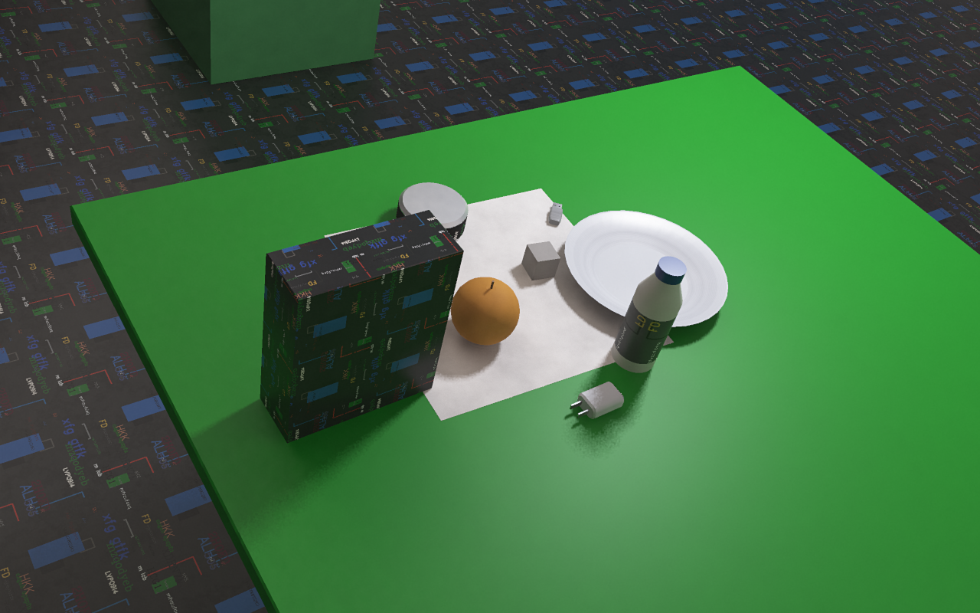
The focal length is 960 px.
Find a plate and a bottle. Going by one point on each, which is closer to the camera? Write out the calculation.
Plate: at (635, 254), depth ≈ 121.1 cm
Bottle: at (650, 316), depth ≈ 101.0 cm
Depths: 101.0 < 121.1
Closer: bottle
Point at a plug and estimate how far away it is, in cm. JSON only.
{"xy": [599, 401], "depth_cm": 100.4}
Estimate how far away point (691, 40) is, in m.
3.538
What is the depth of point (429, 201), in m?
1.156
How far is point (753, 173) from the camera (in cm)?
140.3
